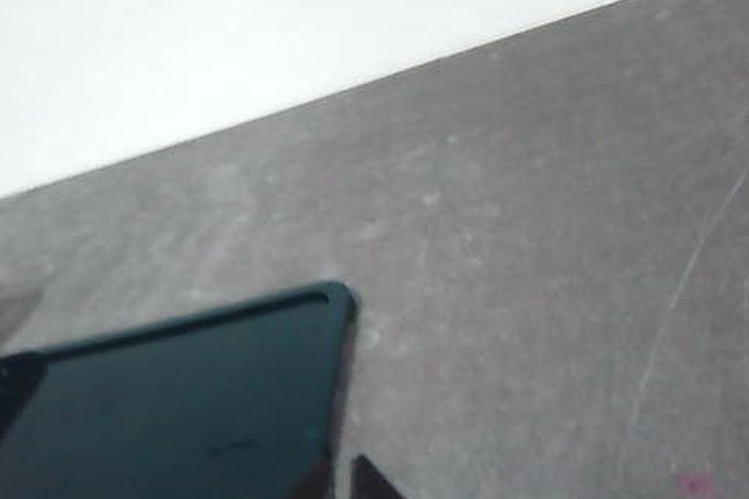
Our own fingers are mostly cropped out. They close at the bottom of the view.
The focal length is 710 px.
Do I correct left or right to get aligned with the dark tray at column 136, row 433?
To line up with the dark tray at column 136, row 433, the gripper must shift left.
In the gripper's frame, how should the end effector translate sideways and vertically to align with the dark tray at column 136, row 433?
To line the gripper up with the dark tray at column 136, row 433 in its own frame, it should move 10.4 centimetres to the left and 11.9 centimetres down.
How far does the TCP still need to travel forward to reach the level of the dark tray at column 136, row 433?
The fingertips would draw even with the dark tray at column 136, row 433 after a forward move of 21.5 centimetres.
